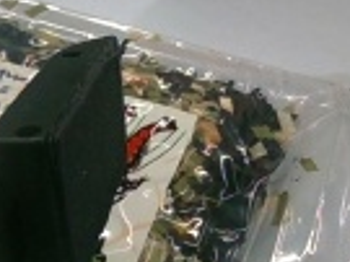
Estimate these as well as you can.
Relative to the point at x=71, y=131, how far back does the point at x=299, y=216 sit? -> 9.8 centimetres
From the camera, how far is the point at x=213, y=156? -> 19.6 centimetres
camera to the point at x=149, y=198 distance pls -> 18.3 centimetres
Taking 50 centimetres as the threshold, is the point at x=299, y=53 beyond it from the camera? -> No
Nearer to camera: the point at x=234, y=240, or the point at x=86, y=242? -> The point at x=86, y=242
